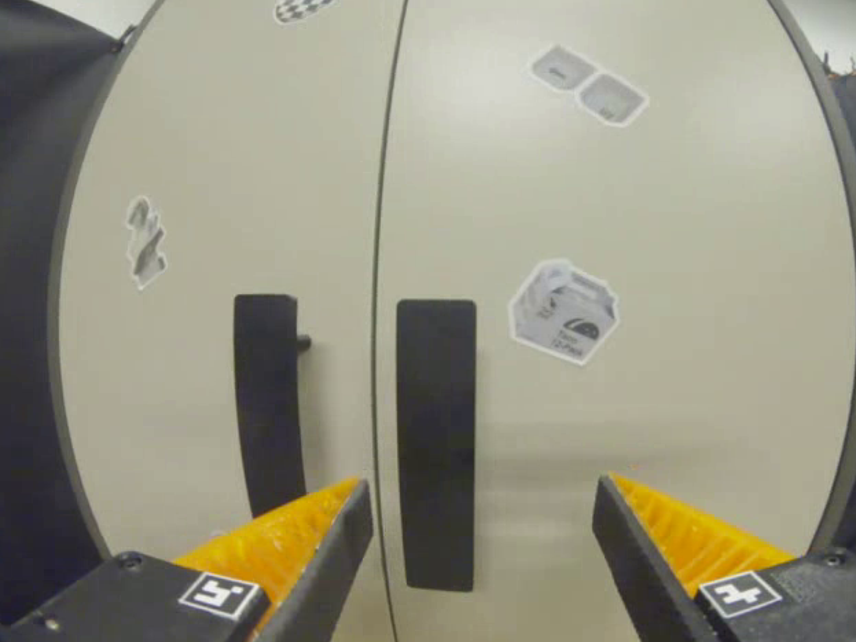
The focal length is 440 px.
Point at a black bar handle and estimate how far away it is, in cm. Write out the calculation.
Pixel: (438, 321)
Edge pixels: (397, 445), (473, 445)
Span in pixels = 473 - 397 = 76 px
True span: about 3.0 cm
Depth = focal length * true span / span in pixels = 440 * 3.0 / 76 = 17.4 cm
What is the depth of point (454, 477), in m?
0.164
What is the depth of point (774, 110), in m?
0.176
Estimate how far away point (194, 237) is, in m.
0.210
